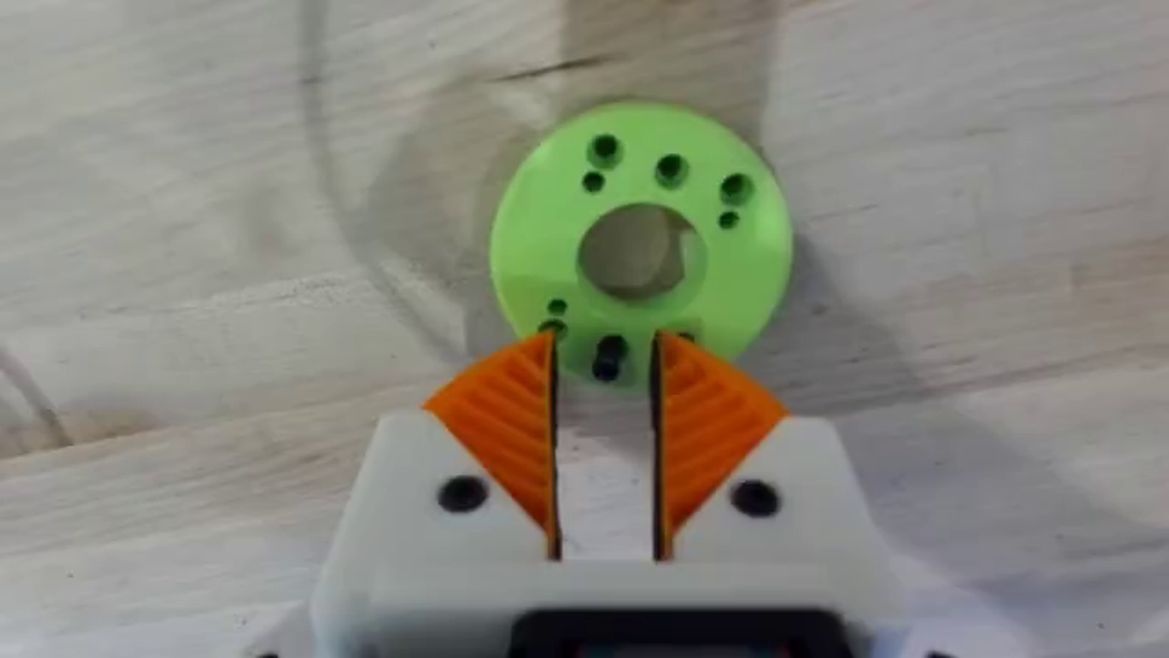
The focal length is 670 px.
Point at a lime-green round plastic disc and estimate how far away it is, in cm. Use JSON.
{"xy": [634, 154], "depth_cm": 18.3}
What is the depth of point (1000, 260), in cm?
21.6
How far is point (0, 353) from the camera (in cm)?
23.5
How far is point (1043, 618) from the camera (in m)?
0.283
